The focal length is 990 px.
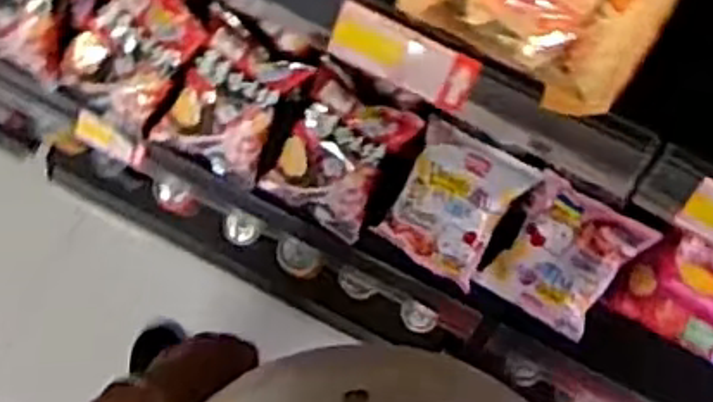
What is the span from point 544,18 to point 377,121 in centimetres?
54.1

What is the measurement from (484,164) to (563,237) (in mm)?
116

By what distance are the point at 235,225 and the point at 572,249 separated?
1.729 ft

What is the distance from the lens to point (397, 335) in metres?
1.34

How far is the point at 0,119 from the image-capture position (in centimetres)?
140.0

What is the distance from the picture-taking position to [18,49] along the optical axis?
1.13m

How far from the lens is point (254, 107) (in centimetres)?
109.3

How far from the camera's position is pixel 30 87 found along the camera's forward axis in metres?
1.20

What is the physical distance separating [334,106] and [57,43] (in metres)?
0.34

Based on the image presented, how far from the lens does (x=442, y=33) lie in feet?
1.95

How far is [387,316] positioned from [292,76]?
397mm

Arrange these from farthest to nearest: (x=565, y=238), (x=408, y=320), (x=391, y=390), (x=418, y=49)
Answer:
(x=408, y=320) > (x=565, y=238) > (x=418, y=49) > (x=391, y=390)

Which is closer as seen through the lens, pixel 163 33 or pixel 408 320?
pixel 163 33

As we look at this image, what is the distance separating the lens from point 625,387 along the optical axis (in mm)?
1307

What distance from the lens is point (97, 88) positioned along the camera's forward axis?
3.749 ft

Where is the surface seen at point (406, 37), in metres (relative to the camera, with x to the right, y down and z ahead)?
(0.031, -0.099, 0.605)

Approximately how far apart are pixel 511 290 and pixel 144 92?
473mm

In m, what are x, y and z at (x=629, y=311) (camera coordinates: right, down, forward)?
(0.309, 0.125, 1.106)

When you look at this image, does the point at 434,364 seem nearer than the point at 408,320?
Yes

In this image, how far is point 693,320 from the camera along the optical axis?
1077 mm

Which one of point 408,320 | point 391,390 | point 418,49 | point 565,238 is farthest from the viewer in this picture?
point 408,320

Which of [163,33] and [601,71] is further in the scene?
[163,33]

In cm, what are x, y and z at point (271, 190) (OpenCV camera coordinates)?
(-9.8, -1.2, 115.2)
